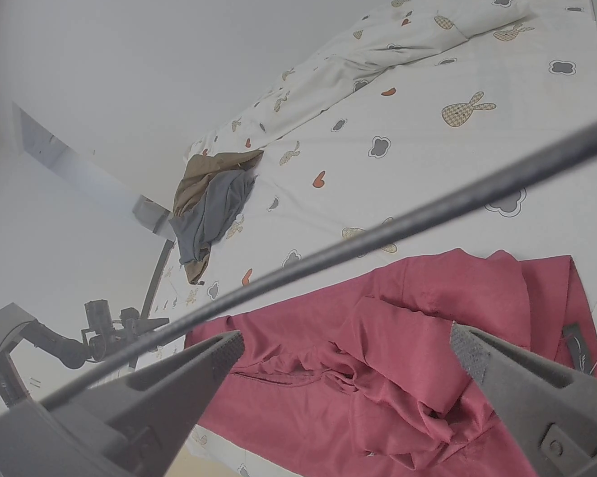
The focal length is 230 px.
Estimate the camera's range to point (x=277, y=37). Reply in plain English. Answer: The camera is 0.867 m from point (x=277, y=37).
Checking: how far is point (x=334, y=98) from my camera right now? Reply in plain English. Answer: Point (x=334, y=98) sits about 0.588 m away.
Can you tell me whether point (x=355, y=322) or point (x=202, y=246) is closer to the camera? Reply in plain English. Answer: The nearer one is point (x=355, y=322).
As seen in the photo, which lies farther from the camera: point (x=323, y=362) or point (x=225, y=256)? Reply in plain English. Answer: Point (x=225, y=256).
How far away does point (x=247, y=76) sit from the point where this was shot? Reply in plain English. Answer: Its depth is about 1.061 m.
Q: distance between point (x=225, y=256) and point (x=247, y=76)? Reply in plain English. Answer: Best guess: 0.972 m.
